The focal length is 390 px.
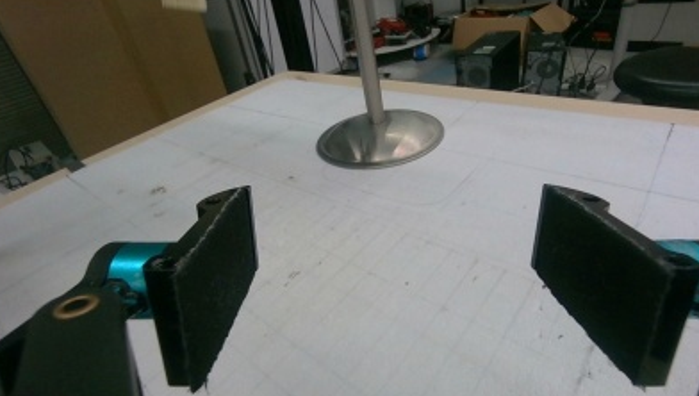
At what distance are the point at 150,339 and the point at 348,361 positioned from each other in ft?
0.453

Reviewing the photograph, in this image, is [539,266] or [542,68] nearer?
[539,266]

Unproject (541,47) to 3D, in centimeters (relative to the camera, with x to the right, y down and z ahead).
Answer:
(77.0, -60.6, 153.4)

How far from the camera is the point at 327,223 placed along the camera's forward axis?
33.1cm

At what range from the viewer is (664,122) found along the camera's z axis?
36.9 centimetres

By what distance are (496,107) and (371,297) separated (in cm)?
31.5

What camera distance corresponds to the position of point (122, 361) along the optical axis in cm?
4.9

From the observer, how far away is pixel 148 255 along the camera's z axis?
0.246 feet

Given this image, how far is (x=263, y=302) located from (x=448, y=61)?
2573 millimetres

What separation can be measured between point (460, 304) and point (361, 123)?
0.885 feet

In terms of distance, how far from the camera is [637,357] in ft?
0.226

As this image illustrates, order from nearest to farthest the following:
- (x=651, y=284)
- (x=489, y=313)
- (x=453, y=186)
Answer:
(x=651, y=284), (x=489, y=313), (x=453, y=186)

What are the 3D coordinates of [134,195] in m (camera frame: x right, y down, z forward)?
(-0.243, -0.003, 0.439)

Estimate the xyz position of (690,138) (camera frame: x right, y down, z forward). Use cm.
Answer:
(30.4, -5.3, 33.9)

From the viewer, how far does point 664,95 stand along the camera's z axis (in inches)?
34.95

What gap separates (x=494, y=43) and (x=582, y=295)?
1.862 m

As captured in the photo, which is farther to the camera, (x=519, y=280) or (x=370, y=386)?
(x=519, y=280)

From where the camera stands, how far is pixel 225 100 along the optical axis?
0.680m

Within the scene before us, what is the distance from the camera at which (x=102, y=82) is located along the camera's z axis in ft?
5.658

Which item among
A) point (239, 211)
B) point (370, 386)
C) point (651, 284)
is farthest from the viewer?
point (370, 386)

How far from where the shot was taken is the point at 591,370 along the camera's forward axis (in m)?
0.191

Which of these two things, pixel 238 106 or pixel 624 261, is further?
pixel 238 106

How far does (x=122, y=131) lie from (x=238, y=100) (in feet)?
4.858
